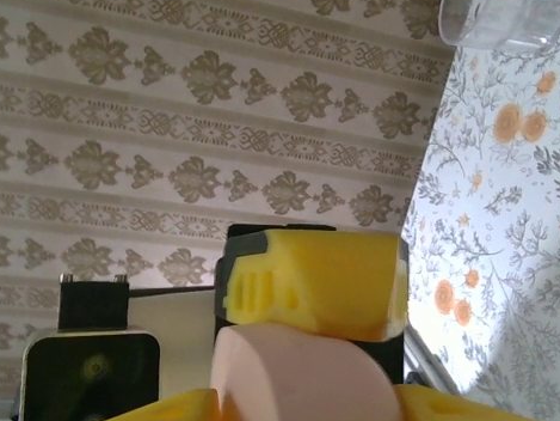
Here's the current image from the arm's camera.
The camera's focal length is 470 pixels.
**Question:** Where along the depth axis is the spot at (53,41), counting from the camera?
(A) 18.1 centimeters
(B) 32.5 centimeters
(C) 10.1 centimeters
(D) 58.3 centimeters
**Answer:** D

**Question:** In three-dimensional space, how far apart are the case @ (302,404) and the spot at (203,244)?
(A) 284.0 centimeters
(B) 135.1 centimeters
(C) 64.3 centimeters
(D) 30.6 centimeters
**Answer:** C

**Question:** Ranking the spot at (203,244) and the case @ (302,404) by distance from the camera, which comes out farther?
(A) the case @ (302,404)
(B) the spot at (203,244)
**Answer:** B

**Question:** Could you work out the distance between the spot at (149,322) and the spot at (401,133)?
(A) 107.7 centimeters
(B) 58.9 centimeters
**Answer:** B

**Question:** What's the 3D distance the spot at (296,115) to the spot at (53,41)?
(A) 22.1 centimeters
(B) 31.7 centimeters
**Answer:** B

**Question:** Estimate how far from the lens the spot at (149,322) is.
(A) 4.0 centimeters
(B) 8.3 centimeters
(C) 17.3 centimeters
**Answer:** C

